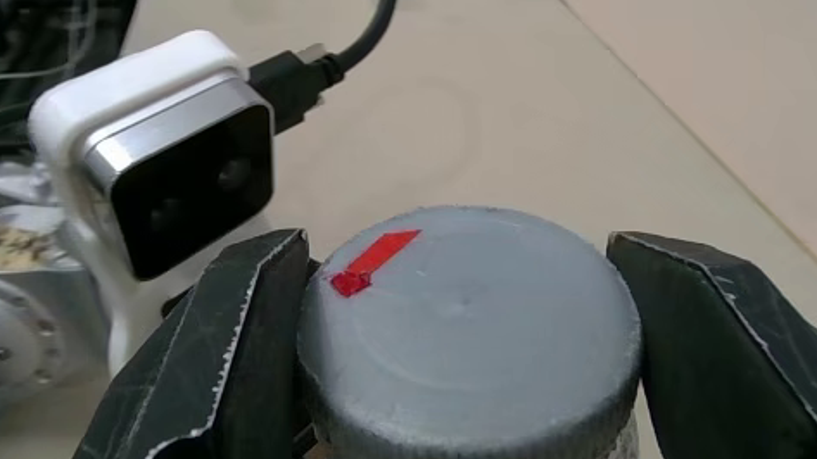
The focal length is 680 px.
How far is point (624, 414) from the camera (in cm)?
8.2
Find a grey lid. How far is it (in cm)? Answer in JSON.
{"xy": [468, 335], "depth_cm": 8.4}
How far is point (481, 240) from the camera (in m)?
0.10
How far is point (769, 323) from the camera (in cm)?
6.8
